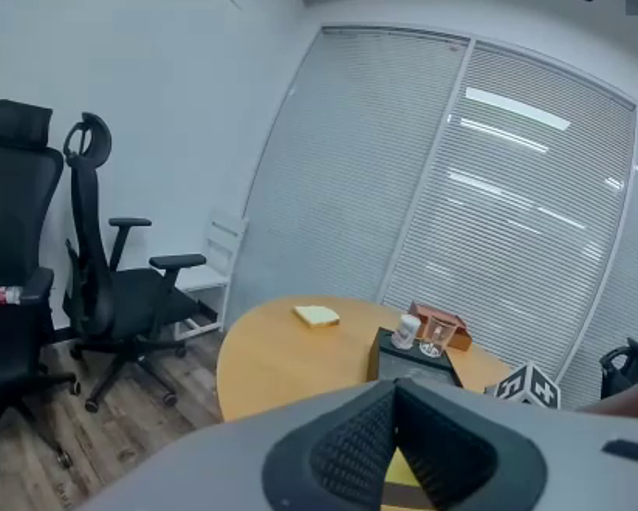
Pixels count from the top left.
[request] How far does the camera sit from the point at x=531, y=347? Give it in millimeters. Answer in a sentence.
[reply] Relative to the camera, the point at x=531, y=347 sits at a depth of 814 millimeters.
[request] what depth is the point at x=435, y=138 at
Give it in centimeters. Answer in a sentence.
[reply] The z-distance from the camera to the point at x=435, y=138 is 104.1 centimeters.
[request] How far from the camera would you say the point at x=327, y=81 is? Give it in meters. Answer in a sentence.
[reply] From the lens, the point at x=327, y=81 is about 1.375 meters away.
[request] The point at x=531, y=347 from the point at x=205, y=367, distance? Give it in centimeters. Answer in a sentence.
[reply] The direct distance between the point at x=531, y=347 and the point at x=205, y=367 works out to 192.2 centimeters.
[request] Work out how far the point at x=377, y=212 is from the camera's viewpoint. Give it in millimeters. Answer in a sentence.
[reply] Along the camera's viewing axis, the point at x=377, y=212 is 1225 millimeters out.
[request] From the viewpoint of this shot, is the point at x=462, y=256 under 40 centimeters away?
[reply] No
